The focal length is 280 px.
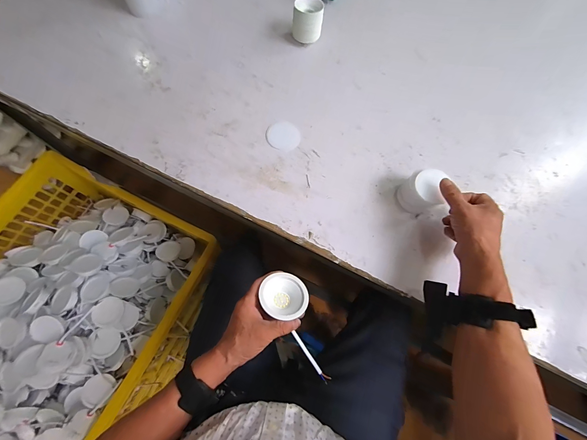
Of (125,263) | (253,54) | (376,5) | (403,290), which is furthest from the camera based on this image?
(125,263)

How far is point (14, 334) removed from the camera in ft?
2.159

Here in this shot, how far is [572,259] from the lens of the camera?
46.8 centimetres

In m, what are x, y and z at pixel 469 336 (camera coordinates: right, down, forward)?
(0.207, 0.137, 0.332)

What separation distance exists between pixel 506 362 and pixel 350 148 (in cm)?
37.7

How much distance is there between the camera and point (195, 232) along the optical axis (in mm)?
847

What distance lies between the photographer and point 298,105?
54.5 cm

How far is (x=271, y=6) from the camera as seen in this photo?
0.624 meters

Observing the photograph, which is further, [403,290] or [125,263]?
[125,263]

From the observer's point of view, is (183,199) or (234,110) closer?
(234,110)

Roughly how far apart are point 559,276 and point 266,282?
47.3 cm

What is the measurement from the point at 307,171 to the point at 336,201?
7.5 centimetres

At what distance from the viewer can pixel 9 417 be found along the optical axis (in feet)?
2.157

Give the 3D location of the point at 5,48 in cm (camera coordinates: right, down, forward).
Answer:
(-62.3, -37.0, 59.2)

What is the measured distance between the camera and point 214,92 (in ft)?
1.771

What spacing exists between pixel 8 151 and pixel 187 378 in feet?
3.508

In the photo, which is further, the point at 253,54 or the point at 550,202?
the point at 253,54

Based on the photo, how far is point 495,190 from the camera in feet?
1.639

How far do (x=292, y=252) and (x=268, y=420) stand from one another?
85.2cm

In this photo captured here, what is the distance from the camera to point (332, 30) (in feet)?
1.977

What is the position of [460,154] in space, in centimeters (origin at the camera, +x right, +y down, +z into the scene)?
(31.1, -12.2, 52.6)

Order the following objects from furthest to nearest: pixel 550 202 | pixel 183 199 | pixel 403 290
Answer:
pixel 183 199
pixel 550 202
pixel 403 290

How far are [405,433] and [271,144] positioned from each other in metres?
1.181
